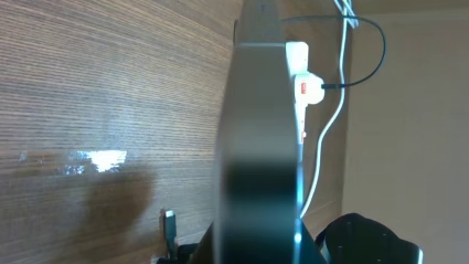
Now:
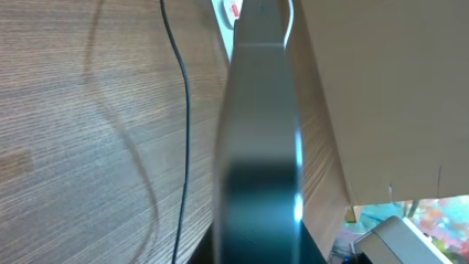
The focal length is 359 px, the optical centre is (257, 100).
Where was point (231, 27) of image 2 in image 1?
[296, 101]
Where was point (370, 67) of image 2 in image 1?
[395, 178]
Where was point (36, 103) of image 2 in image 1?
[145, 117]
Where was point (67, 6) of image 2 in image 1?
[191, 47]
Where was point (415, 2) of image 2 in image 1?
[455, 134]
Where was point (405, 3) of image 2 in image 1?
[445, 132]
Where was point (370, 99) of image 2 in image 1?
[385, 208]
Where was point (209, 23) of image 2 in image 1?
hidden
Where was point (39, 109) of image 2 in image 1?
[145, 122]
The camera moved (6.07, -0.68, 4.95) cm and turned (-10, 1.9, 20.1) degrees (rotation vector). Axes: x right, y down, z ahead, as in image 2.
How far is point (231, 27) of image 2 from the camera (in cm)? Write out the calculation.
Match in image 1: (296, 101)
Lens distortion: small
Without the rotation = (296, 101) rotated by (10, -1.9, -20.1) degrees = (272, 27)
Parallax in x = 272 - 231 = 41 px
Pixels from centre = 272 - 257 = 15 px
Depth = (focal length · move right - pixels from centre · move ahead) / parallax = (359 · 6.07 - 15 · 4.95) / 41 = (2179.13 - 74.25) / 41 = 2104.88 / 41 = 51.3 cm
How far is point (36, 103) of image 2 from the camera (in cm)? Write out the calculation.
Match in image 1: (145, 117)
Lens distortion: small
Without the rotation = (145, 117) rotated by (10, -1.9, -20.1) degrees = (134, 95)
Parallax in x = 134 - 36 = 98 px
Pixels from centre = 134 - 257 = -123 px
Depth = (focal length · move right - pixels from centre · move ahead) / parallax = (359 · 6.07 - (-123) · 4.95) / 98 = (2179.13 - (-608.85)) / 98 = 2787.98 / 98 = 28.4 cm
